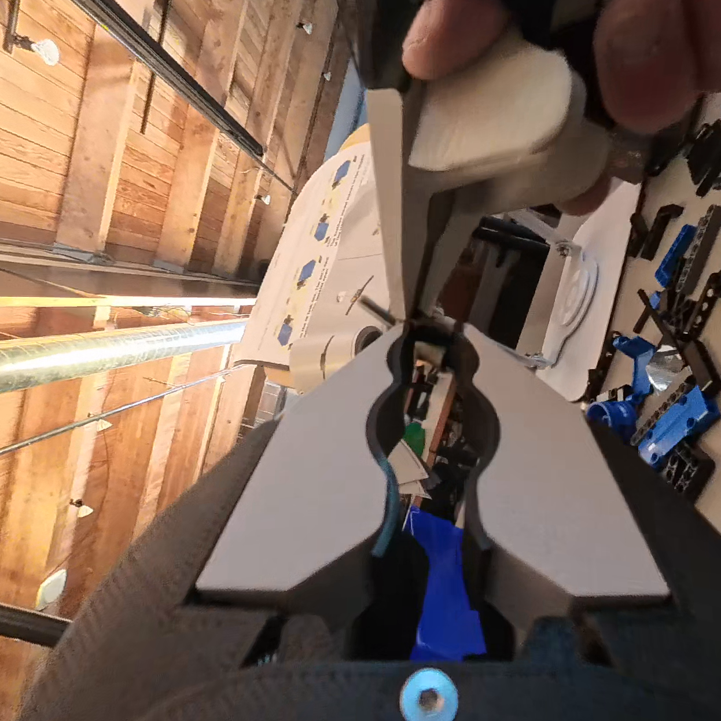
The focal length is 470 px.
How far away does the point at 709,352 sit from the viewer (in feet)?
0.750

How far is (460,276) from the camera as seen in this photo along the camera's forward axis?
1.488 metres

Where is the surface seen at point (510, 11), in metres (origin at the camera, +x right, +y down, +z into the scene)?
(0.036, -0.081, 0.108)

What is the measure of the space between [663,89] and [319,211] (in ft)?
1.690

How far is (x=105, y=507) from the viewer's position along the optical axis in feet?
17.057

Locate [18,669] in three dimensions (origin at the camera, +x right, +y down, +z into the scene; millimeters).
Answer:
(-2692, 2531, 4207)

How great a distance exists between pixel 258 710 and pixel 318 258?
531 mm

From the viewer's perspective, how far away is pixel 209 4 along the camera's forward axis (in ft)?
14.756

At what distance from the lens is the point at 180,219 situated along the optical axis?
481.8cm

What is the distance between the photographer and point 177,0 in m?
4.091

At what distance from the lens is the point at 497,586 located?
0.066 metres

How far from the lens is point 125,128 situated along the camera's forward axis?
11.695 feet

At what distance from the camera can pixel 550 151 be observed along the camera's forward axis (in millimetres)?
108

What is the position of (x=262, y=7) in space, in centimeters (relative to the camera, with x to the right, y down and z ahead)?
(-92.9, -370.1, 530.6)
